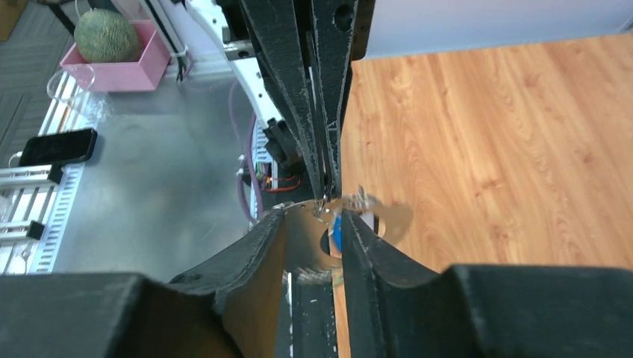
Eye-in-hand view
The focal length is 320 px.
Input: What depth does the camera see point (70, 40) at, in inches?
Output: It's 82.5 inches away.
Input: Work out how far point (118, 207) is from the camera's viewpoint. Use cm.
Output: 57.9 centimeters.
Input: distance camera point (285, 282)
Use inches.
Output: Roughly 19.4 inches.
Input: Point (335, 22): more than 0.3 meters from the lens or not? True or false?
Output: False.
